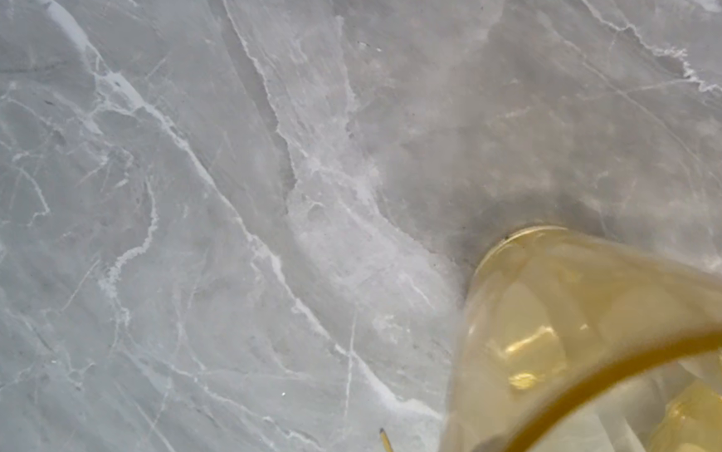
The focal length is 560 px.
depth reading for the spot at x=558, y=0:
188 millimeters
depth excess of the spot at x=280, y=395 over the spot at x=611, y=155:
30 millimeters
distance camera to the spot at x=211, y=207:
216 millimeters
